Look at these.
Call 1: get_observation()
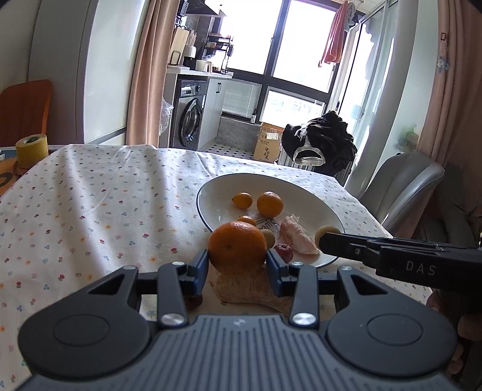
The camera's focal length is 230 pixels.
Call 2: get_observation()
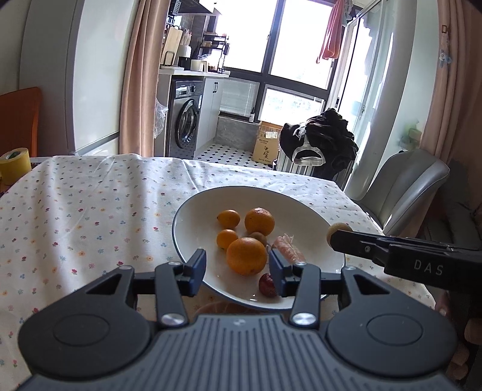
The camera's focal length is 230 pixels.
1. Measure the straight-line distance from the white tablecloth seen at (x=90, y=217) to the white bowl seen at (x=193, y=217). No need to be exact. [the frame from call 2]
The real-world distance between the white tablecloth seen at (x=90, y=217) and the white bowl seen at (x=193, y=217) is approximately 15 cm.
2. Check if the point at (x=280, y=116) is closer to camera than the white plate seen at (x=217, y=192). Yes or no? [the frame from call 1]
No
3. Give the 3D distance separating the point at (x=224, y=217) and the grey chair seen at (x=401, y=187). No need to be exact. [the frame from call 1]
Going straight from the point at (x=224, y=217) to the grey chair seen at (x=401, y=187) covers 107 cm.
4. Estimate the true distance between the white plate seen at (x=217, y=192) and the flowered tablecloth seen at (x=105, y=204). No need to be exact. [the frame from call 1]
A straight line from the white plate seen at (x=217, y=192) to the flowered tablecloth seen at (x=105, y=204) would be 17 cm long.
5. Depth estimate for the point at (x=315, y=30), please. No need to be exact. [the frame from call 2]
The camera sees the point at (x=315, y=30) at a depth of 195 cm.
